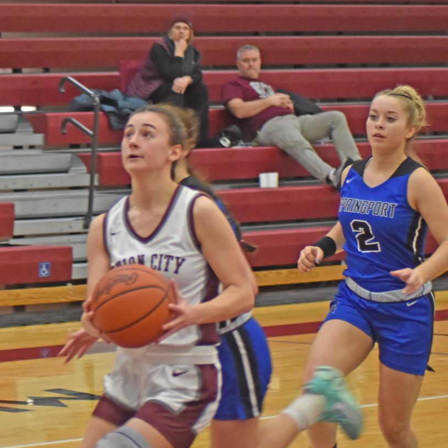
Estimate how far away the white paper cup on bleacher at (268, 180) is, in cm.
2078.5
